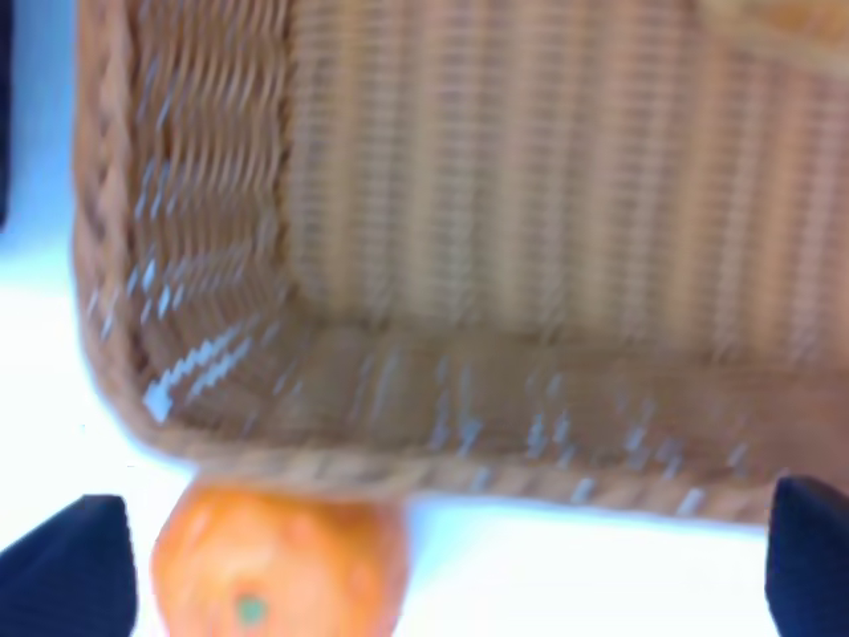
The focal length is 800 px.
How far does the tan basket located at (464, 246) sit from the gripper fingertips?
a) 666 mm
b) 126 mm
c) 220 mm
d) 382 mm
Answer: b
